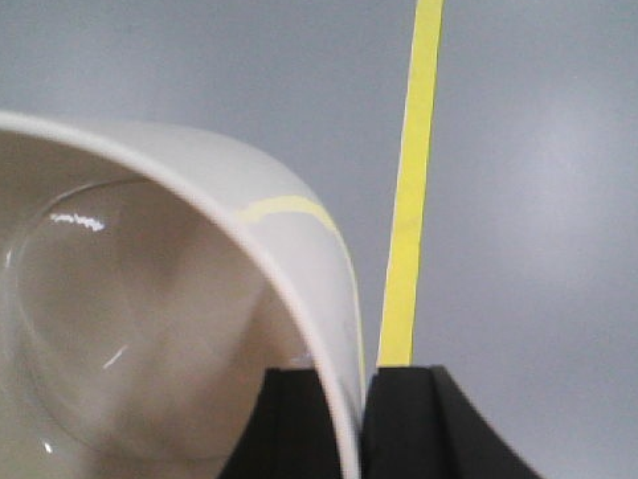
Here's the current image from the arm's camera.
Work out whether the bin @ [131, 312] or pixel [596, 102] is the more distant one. pixel [596, 102]
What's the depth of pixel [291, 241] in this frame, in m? approx. 0.111 m
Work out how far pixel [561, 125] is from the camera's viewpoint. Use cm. approx. 126.2 cm
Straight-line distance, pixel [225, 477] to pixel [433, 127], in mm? approx. 1249 mm
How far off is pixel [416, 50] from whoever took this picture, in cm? approx. 137.6 cm
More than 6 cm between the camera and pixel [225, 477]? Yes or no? yes
